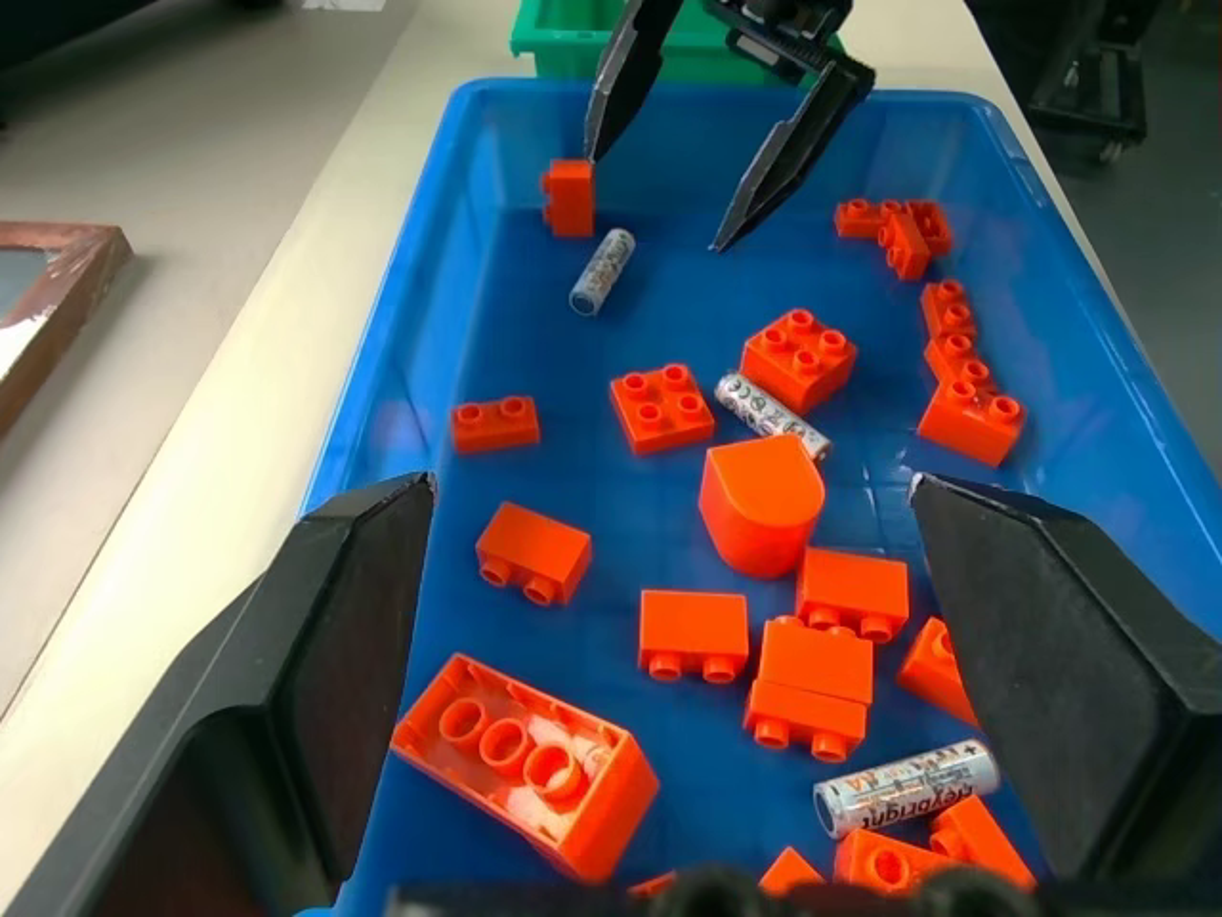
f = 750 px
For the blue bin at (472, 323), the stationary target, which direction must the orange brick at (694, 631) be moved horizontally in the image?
Left.
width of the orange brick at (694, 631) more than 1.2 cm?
Yep.
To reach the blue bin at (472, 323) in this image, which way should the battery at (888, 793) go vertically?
Up.
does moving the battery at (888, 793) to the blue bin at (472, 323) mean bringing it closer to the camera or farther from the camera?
Farther.
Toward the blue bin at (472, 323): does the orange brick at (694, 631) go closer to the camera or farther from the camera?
Farther.
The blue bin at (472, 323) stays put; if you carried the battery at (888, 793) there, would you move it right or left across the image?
Left.
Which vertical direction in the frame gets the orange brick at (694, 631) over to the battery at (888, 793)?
Down.
